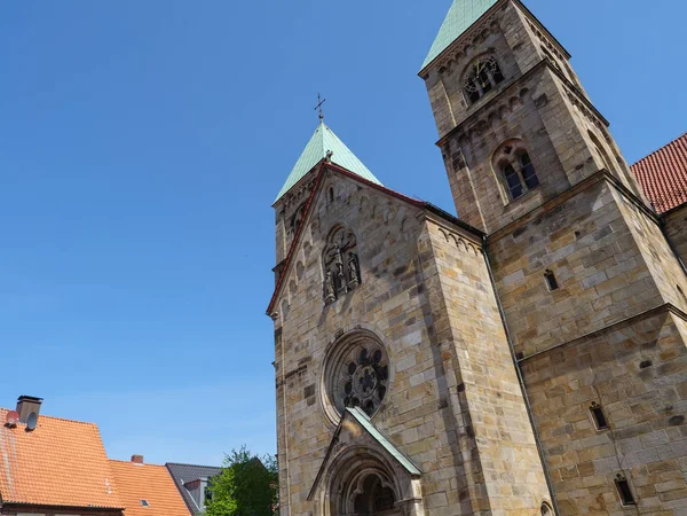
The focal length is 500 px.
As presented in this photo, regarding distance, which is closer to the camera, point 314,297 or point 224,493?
point 314,297

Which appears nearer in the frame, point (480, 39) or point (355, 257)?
point (355, 257)

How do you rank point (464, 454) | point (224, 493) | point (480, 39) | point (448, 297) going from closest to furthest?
point (464, 454) < point (448, 297) < point (480, 39) < point (224, 493)

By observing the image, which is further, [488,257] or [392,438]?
[488,257]

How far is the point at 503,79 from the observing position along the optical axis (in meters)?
18.8

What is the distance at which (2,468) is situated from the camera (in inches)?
858

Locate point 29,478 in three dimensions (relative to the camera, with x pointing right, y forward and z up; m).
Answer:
(-13.85, 22.23, -9.71)

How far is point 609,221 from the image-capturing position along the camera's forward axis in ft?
43.6

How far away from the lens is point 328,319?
15961 millimetres

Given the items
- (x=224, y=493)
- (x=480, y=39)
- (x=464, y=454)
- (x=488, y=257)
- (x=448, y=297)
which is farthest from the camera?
(x=224, y=493)

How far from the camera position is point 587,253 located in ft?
44.1

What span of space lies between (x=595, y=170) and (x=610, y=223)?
190 centimetres

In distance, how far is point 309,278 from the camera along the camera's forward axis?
17.6 m

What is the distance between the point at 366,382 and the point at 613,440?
618 centimetres

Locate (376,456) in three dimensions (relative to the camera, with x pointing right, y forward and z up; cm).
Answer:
(80, 1230, -484)

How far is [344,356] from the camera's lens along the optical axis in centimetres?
1521

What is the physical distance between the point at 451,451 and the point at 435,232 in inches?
226

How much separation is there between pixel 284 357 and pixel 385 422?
5.40 meters

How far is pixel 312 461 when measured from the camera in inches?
575

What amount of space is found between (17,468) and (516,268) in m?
22.8

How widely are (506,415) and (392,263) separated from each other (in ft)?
16.3

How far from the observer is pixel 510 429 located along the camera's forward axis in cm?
1200

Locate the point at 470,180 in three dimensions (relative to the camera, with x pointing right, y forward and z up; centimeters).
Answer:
(448, 1788, 274)
